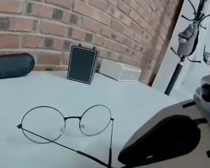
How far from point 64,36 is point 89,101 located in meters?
0.36

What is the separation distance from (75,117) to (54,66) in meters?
0.39

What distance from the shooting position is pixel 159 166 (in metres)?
0.08

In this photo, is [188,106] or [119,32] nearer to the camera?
[188,106]

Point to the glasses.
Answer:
[66, 121]

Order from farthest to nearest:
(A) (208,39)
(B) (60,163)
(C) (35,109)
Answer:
(A) (208,39)
(C) (35,109)
(B) (60,163)

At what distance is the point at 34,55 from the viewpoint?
45.9 cm

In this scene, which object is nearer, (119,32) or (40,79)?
(40,79)

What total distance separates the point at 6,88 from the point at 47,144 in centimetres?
22.8

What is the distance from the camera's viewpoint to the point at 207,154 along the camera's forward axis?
6.5 cm

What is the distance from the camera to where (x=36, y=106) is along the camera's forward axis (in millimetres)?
220

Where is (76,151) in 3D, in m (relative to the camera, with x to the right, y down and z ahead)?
(-0.040, 0.087, 0.138)

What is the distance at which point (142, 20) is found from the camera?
87.5cm

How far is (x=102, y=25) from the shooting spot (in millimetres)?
655

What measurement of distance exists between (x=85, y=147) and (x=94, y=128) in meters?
0.05

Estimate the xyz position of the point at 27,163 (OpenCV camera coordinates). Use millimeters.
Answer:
(-91, 82, 101)

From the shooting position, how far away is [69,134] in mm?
167

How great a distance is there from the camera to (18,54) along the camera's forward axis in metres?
0.35
